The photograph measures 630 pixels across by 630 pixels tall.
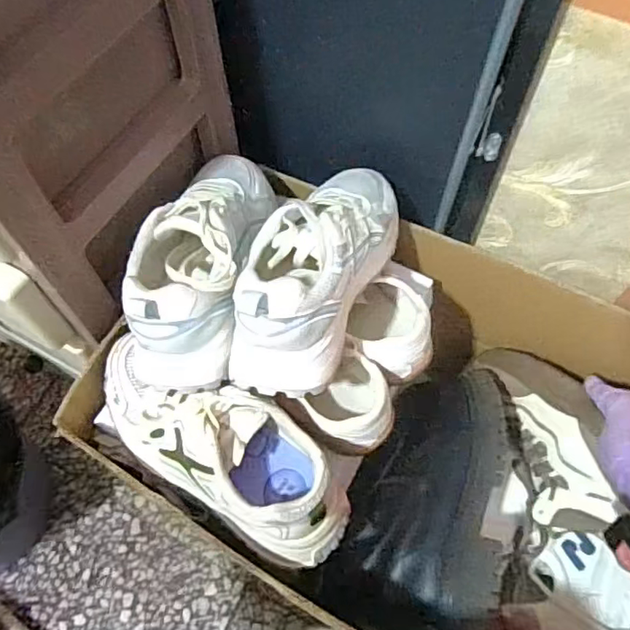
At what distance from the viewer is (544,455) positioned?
0.642 metres

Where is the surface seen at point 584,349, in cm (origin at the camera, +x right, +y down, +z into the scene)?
(30.1, 3.7, 65.6)

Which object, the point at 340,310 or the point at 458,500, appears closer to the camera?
the point at 340,310

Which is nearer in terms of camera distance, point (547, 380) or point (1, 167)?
point (1, 167)

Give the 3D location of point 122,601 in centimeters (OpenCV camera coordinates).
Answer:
(-23.8, 35.2, 73.5)

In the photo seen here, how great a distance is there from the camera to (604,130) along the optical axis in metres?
0.457

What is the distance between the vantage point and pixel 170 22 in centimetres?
47.1

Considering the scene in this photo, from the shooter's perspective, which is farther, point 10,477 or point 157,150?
point 10,477

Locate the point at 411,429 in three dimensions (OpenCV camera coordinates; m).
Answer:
(0.100, 0.117, 0.611)

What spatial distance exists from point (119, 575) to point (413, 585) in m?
0.403

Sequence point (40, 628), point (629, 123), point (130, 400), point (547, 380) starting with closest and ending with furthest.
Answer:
point (629, 123), point (130, 400), point (547, 380), point (40, 628)

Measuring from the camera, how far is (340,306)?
45.0 centimetres

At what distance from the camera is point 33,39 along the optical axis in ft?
1.177

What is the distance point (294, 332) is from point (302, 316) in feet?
0.048

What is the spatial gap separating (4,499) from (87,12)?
481 mm

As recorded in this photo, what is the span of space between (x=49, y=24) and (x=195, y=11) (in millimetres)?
144

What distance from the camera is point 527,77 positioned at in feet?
1.435

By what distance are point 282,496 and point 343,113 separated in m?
0.359

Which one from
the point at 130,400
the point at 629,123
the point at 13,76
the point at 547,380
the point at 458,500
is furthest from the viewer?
the point at 547,380

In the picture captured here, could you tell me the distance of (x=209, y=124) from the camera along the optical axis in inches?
22.43

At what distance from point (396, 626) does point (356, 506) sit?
0.543ft

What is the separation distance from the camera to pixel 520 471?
66.3cm

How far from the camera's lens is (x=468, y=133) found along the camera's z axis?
481 millimetres
